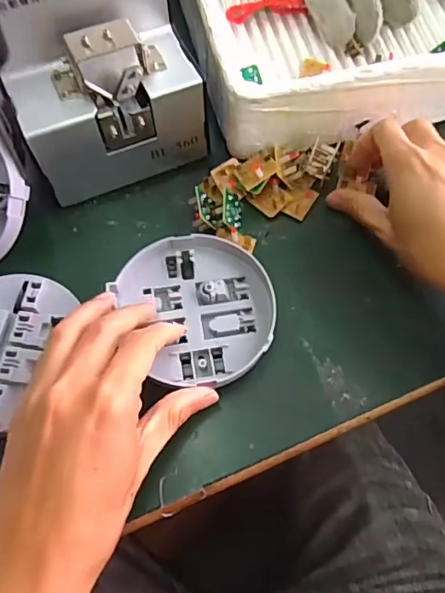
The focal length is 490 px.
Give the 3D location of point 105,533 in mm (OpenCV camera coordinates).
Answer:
(-54, 109, 228)

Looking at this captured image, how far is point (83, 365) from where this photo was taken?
0.249 m

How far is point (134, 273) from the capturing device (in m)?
0.329

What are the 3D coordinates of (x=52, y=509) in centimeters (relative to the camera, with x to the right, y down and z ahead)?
(-7.4, 9.2, 21.7)

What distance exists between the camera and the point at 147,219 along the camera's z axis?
0.373 m

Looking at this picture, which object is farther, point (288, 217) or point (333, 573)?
point (333, 573)

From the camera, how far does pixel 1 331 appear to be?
315 mm

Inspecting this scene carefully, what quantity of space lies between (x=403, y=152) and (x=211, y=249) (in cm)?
14.1

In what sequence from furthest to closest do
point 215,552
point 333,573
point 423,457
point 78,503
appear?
point 423,457, point 215,552, point 333,573, point 78,503

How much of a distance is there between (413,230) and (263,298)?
0.105 m

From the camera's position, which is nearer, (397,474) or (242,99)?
(242,99)

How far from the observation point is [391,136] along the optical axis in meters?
0.315

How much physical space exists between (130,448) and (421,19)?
0.434 metres

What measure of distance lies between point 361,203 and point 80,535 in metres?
0.268

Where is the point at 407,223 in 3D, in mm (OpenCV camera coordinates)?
(117, -46, 302)

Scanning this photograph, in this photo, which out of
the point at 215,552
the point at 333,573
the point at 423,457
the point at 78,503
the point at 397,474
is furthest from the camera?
the point at 423,457

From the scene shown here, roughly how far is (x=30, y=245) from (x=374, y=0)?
33.5 centimetres

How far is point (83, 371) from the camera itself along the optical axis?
9.70 inches

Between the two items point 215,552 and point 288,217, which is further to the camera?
point 215,552

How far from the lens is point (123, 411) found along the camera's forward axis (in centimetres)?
23.5

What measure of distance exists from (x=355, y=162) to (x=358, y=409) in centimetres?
18.5

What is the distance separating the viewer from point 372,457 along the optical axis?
524 millimetres

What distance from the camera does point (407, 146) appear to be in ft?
1.002
